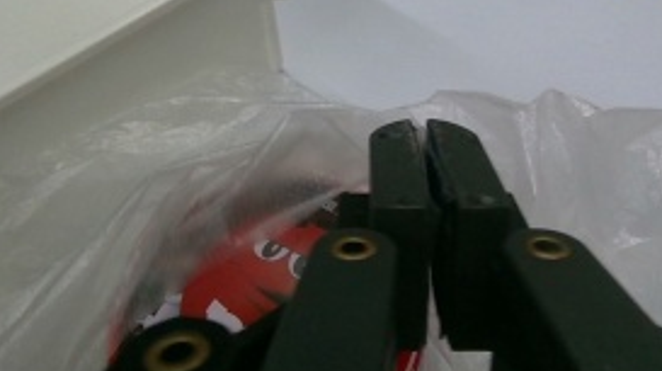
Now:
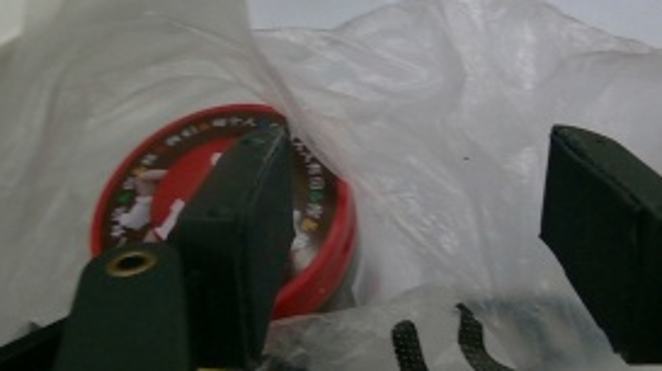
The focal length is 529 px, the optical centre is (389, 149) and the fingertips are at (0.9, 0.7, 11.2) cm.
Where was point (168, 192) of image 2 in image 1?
[202, 292]
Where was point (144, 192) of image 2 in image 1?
[173, 290]
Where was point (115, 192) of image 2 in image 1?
[137, 287]
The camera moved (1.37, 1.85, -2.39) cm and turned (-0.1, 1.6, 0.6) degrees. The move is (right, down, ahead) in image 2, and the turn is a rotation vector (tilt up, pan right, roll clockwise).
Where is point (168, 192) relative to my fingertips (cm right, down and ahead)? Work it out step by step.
Match in image 1: (202, 292)
Lens distortion: small
Without the rotation = (202, 292) rotated by (0.1, -1.6, -0.6) degrees = (187, 295)
Shift in y = 295 - 192 = 103 px
Pixels from centre = 295 - 149 = 146 px
Depth = (focal length × move down - pixels from centre × move ahead) / shift = (529 × 1.85 - 146 × (-2.39)) / 103 = (978.65 - (-348.94)) / 103 = 1327.59 / 103 = 12.9 cm
Right of the camera = (x - centre x) × depth / focal length = (168 - 389) × 12.9 / 529 = -5.4 cm
Down from the camera = (y - centre y) × depth / focal length = (192 - 149) × 12.9 / 529 = 1.0 cm
From the fingertips = (right, down, depth) - fingertips = (-5.4, 1.0, 12.9) - (0.9, 0.7, 11.2) = (-6.3, 0.3, 1.7) cm
If I closed now, would that point be between the fingertips? no
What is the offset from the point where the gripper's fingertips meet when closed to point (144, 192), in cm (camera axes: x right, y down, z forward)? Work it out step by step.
Match in image 1: (173, 290)
Lens distortion: small
Without the rotation = (173, 290) rotated by (0.1, -1.6, -0.6) degrees = (157, 293)
Shift in y = 293 - 192 = 101 px
Pixels from centre = 293 - 149 = 144 px
Depth = (focal length × move down - pixels from centre × move ahead) / shift = (529 × 1.85 - 144 × (-2.39)) / 101 = (978.65 - (-344.16)) / 101 = 1322.81 / 101 = 13.1 cm
Right of the camera = (x - centre x) × depth / focal length = (144 - 389) × 13.1 / 529 = -6.1 cm
Down from the camera = (y - centre y) × depth / focal length = (192 - 149) × 13.1 / 529 = 1.1 cm
From the fingertips = (right, down, depth) - fingertips = (-6.1, 1.1, 13.1) - (0.9, 0.7, 11.2) = (-7.0, 0.4, 1.9) cm
If I closed now, would that point be between the fingertips? no
